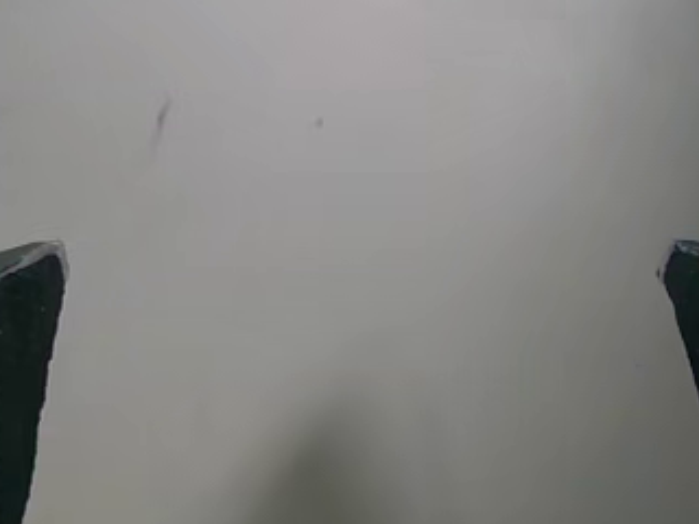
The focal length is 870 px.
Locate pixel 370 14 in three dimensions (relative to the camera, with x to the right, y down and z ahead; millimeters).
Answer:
(5, -57, 198)

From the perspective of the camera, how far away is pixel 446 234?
0.16m

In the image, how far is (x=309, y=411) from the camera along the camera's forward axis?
0.462 feet

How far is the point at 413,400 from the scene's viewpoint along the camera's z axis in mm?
144

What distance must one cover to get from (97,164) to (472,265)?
7.4 centimetres

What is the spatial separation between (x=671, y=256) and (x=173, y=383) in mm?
78

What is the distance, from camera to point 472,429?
0.466ft

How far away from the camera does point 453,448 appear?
5.51 inches

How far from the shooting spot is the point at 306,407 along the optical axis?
0.14 metres

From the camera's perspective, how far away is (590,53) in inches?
7.80

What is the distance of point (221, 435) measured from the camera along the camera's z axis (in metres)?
0.14

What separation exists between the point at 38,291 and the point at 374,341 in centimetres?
7.1

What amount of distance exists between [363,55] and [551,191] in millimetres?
51

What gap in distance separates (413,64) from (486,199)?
0.128 ft

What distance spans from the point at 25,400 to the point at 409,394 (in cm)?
7.3

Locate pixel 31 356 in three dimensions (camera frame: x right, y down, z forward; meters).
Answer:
(-0.033, 0.010, 0.088)

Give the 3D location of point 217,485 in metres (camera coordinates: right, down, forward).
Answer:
(-0.020, 0.034, 0.132)

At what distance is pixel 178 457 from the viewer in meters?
0.13
